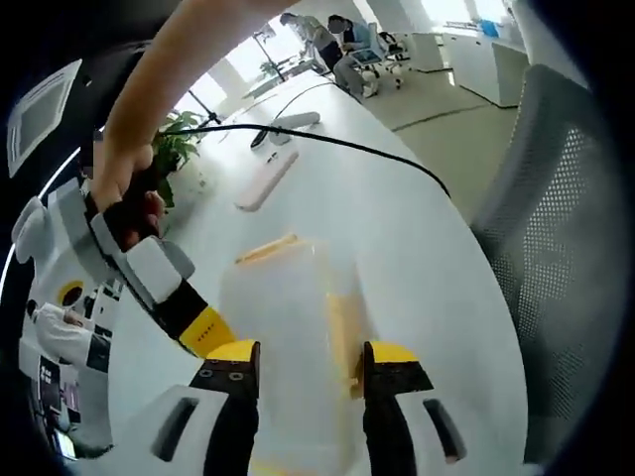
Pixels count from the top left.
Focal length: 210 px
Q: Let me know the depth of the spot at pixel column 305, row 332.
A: 19.6 cm
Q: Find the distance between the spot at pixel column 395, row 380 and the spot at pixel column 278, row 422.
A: 16.5 cm
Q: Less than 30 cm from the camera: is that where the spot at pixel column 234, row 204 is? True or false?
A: false
